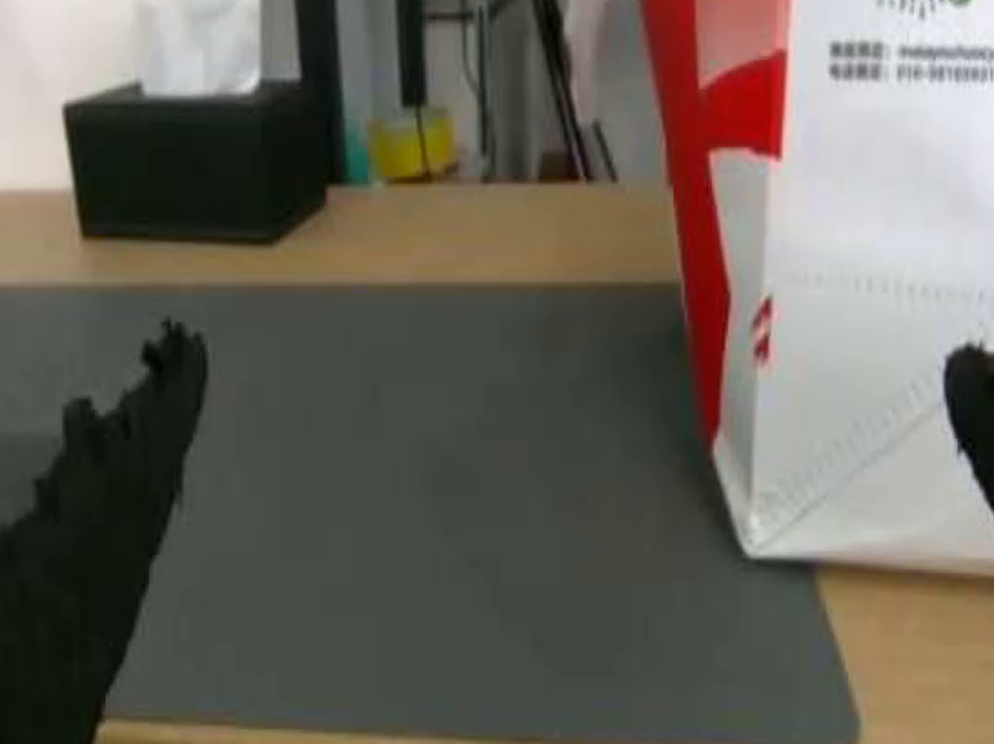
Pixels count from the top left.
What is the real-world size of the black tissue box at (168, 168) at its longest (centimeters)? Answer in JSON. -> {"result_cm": 23.3}
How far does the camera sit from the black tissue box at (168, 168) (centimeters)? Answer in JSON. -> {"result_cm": 78.1}
